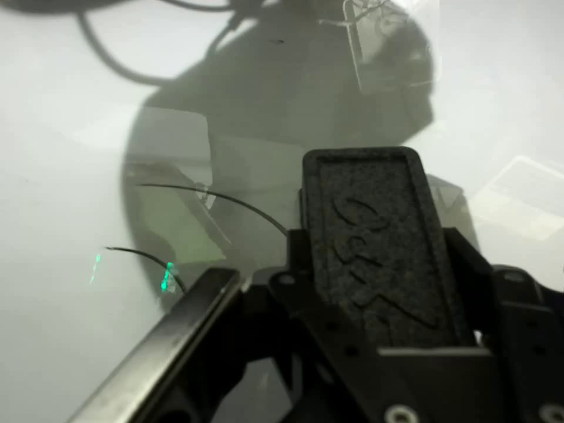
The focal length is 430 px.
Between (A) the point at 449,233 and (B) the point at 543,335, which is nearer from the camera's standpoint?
(B) the point at 543,335

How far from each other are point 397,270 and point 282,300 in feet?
0.166

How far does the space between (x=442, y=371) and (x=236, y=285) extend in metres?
0.057

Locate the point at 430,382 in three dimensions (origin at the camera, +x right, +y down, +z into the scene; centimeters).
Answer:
(3.0, 3.4, 8.5)

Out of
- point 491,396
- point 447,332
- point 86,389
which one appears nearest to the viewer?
point 491,396

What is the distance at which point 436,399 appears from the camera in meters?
0.081

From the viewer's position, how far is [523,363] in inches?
3.09

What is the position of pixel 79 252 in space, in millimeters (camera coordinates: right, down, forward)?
(-120, 25, 261)

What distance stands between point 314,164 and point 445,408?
0.360 feet

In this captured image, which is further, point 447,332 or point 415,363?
point 447,332

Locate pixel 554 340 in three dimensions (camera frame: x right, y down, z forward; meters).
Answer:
(0.057, 0.027, 0.088)

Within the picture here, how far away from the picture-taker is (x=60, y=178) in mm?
290

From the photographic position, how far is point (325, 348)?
0.284 feet

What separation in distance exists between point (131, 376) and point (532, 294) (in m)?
0.101

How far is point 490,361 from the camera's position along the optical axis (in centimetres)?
9.1

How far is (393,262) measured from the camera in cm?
14.6

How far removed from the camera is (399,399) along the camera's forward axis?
0.232 feet

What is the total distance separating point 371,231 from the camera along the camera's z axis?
0.155 metres

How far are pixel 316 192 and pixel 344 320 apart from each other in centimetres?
7.5

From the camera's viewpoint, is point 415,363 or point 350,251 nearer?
point 415,363

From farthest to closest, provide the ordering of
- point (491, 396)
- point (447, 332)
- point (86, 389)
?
point (86, 389) → point (447, 332) → point (491, 396)

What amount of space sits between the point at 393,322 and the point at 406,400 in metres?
0.064

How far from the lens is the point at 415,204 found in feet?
0.531
